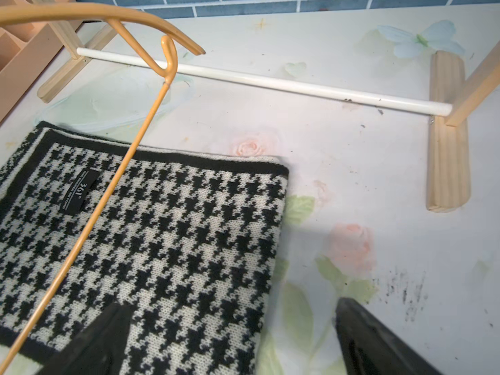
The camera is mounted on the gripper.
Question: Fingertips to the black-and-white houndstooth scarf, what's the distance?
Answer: 13.5 cm

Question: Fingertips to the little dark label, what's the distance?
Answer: 24.9 cm

